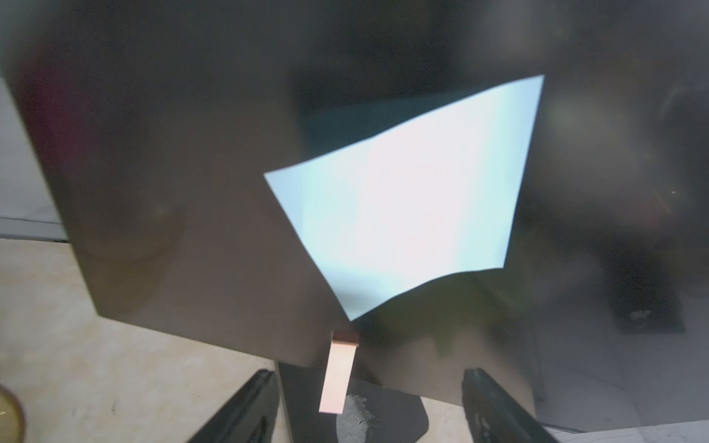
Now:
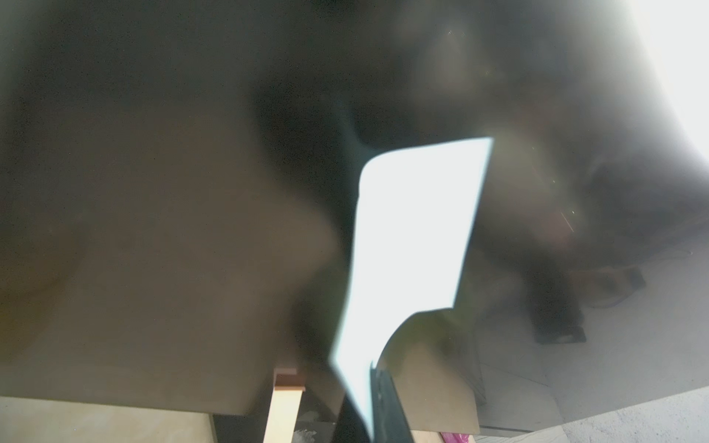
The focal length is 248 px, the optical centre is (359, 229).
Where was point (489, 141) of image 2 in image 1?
[541, 79]
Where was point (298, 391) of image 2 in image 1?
[352, 347]
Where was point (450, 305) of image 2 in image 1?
[499, 265]
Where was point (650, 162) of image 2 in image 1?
out of view
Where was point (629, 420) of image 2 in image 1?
out of view
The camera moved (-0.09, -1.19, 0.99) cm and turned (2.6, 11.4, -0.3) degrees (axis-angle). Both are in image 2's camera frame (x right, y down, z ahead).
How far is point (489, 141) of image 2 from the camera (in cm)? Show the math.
In image 1: (541, 79)
Lens distortion: small, but non-square pixels can throw off triangulation
Depth by eye ≈ 7.2 cm
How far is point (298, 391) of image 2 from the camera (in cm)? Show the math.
In image 1: (352, 347)
Lens distortion: small, but non-square pixels can throw off triangulation
Depth by eye ≈ 16.4 cm
